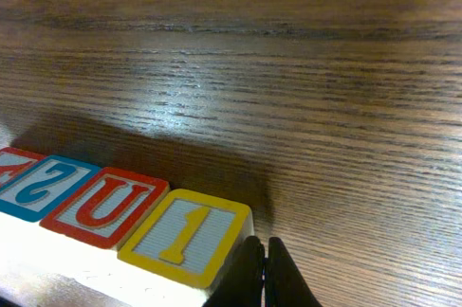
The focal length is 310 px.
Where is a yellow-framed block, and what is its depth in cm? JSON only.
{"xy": [240, 229], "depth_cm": 8.9}
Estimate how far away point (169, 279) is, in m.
0.08
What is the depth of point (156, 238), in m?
0.09
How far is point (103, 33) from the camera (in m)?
0.08
